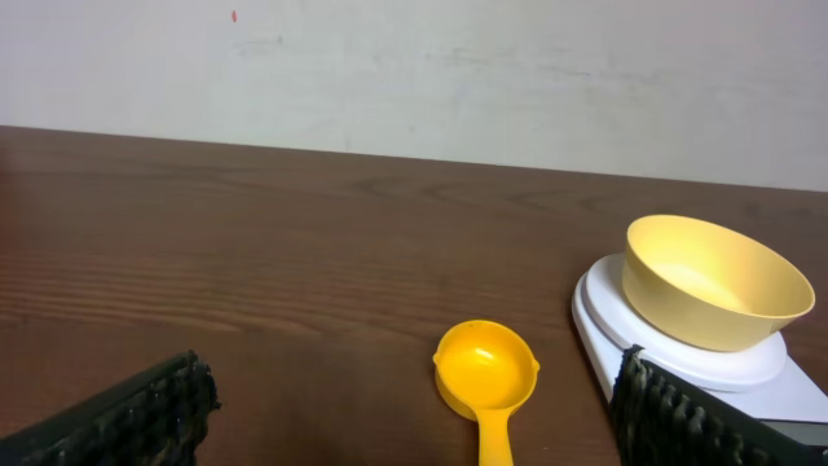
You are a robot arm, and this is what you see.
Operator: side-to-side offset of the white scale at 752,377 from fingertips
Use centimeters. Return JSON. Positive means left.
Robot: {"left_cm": -22.1}
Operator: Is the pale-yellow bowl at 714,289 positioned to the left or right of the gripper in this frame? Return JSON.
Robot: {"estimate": "right"}
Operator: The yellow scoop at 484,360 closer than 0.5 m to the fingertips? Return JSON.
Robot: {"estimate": true}
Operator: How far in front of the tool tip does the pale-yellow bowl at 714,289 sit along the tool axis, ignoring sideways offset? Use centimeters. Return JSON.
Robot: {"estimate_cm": 21.0}
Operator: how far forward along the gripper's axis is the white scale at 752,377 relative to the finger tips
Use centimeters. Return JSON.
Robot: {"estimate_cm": 13.5}
